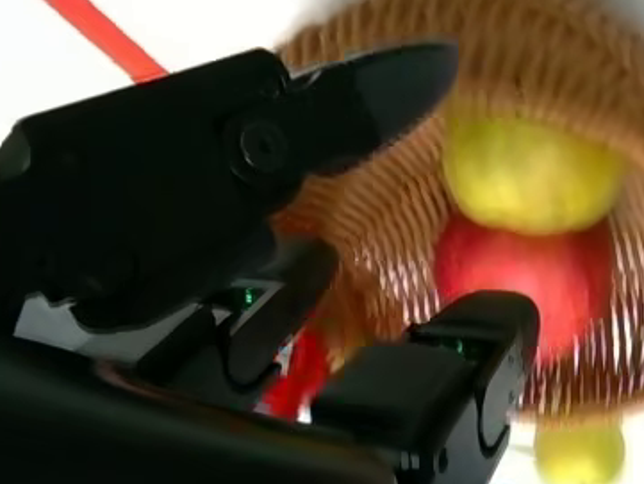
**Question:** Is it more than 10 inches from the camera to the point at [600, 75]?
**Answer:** No

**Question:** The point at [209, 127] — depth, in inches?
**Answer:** Approx. 3.4 inches

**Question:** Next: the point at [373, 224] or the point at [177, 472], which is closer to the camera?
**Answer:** The point at [177, 472]

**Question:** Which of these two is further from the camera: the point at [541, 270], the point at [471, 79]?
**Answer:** The point at [541, 270]

